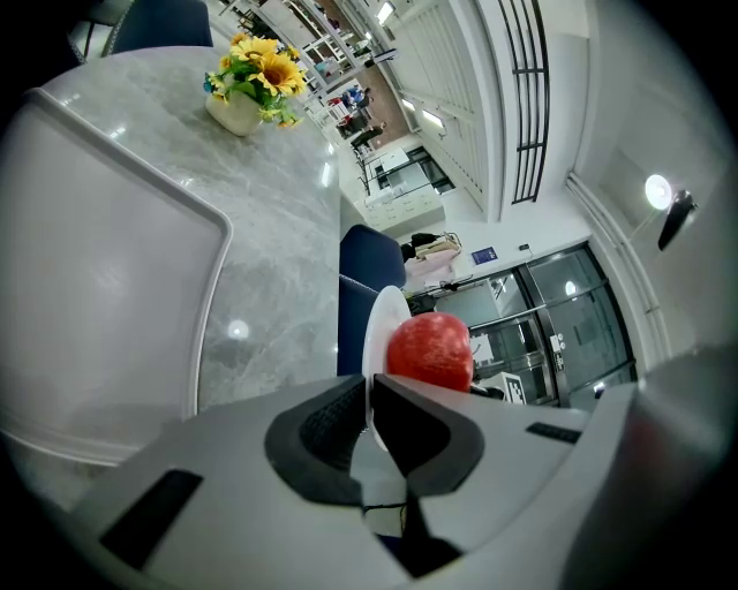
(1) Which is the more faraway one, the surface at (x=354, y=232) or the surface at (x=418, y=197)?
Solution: the surface at (x=418, y=197)
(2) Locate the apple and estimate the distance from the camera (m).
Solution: (x=429, y=349), 0.12 m
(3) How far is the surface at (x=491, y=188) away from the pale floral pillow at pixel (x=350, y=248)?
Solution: not in the image
